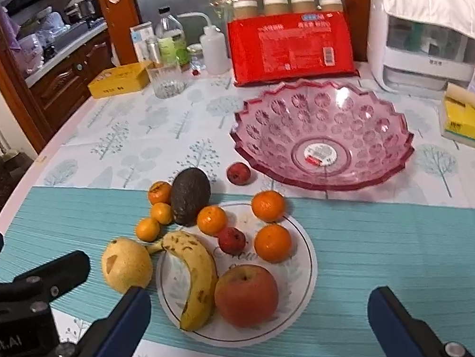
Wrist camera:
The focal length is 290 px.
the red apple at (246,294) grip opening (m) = 0.066
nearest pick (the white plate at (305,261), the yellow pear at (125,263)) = yellow pear
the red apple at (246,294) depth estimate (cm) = 27.7
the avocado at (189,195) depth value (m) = 0.378
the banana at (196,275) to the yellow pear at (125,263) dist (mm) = 85
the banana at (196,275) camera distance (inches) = 12.6
